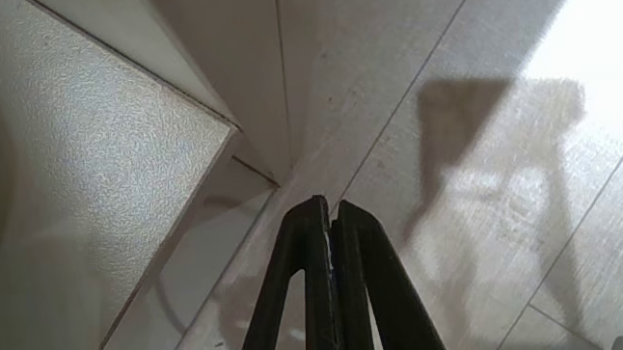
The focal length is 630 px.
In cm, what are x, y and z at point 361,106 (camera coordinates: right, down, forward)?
(4.4, -6.0, 57.3)

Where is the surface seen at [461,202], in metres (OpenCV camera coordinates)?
(0.136, 0.027, 0.576)

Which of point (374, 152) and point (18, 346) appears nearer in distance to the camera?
point (18, 346)

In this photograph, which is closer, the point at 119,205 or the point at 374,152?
the point at 119,205

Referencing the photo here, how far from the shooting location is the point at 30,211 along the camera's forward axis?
0.141 metres

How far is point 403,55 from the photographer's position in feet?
1.888

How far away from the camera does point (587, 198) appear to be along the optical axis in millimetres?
580

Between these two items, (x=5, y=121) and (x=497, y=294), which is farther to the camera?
(x=497, y=294)

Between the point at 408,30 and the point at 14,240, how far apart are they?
1.584 ft

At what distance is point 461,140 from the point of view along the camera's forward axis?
0.577m

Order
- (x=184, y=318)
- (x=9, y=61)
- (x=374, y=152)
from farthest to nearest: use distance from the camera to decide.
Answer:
(x=374, y=152) → (x=184, y=318) → (x=9, y=61)

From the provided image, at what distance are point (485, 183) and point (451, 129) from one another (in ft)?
0.190

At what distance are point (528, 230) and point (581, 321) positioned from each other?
0.099 metres

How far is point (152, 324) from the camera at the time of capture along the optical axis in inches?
19.10

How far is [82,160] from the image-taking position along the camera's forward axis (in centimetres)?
14.2

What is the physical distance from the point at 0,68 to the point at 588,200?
548mm

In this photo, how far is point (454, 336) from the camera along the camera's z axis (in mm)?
573

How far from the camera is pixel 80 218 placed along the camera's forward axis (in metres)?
0.143

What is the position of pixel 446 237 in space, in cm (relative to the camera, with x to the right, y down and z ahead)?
(12.3, 5.8, 57.4)

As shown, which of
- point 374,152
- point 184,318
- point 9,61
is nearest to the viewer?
point 9,61

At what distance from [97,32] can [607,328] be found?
22.54 inches

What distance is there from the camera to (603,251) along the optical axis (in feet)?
1.903

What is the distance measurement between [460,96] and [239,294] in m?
0.268
